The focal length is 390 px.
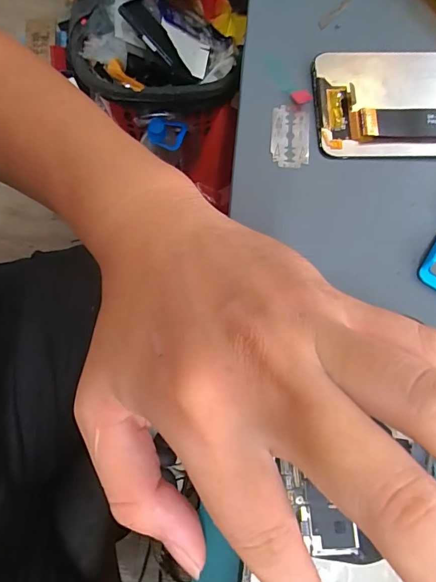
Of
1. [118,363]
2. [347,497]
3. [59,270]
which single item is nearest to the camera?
[347,497]

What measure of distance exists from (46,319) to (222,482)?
35.8cm

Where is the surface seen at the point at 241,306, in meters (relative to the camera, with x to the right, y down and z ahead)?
(0.007, 0.005, 0.123)

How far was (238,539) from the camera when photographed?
0.116 m

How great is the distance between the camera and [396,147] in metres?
0.218

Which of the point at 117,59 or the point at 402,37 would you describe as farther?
the point at 117,59

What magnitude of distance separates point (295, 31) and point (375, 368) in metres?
0.228

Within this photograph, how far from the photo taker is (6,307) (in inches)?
16.12

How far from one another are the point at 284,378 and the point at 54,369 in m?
0.361

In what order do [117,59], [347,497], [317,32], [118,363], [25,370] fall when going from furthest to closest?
[117,59] → [25,370] → [317,32] → [118,363] → [347,497]

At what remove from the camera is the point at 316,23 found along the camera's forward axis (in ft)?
0.794

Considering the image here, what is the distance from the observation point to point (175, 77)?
700 mm

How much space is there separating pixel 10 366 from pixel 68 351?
0.189 feet

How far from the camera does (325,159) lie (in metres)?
0.218

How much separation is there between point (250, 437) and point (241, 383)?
0.016 meters

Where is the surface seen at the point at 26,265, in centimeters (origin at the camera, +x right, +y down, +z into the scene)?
(-22.5, -3.0, 45.2)

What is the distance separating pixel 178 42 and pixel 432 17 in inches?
21.05

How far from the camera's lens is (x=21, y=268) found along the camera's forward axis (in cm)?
44.8

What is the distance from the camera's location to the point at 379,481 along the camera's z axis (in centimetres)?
9.0

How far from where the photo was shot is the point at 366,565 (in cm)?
14.7

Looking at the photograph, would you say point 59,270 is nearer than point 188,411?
No

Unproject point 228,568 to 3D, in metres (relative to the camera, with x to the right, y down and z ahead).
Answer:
(0.004, 0.105, 0.147)

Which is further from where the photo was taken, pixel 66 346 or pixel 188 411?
pixel 66 346
